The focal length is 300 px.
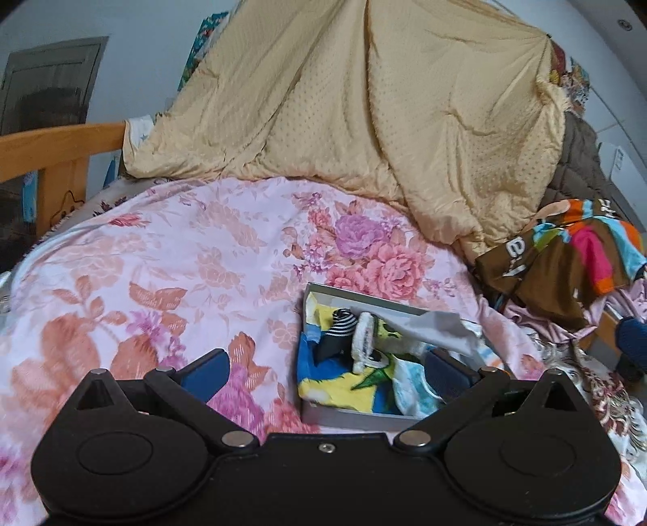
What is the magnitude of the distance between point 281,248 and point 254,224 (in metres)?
0.07

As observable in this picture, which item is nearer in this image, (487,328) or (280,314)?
(280,314)

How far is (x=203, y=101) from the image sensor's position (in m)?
0.73

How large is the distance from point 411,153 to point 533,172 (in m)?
0.36

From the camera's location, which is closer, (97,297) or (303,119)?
(97,297)

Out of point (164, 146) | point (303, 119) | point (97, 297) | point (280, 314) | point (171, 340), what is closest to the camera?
point (97, 297)

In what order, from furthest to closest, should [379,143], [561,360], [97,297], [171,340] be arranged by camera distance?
1. [379,143]
2. [561,360]
3. [171,340]
4. [97,297]

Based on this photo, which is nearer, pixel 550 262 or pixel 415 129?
pixel 550 262

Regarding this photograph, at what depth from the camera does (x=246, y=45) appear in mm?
747

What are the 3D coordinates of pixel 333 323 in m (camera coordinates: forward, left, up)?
(0.418, -0.008, -0.059)

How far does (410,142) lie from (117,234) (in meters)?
0.79

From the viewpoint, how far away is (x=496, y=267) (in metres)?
0.64

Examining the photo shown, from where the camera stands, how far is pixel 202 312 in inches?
11.12

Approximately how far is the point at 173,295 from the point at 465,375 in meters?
0.26

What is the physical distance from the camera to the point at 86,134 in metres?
0.33

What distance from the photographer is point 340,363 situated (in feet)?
1.25

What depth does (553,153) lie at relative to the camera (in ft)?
2.05

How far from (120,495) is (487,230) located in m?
0.82

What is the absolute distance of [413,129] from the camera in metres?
0.81

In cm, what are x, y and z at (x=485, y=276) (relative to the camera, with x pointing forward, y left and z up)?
(65.3, -37.4, 0.7)

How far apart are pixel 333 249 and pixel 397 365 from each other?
0.32 meters

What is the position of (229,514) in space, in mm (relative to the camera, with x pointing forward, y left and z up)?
(35, 15, -37)

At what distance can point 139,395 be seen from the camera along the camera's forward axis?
79mm
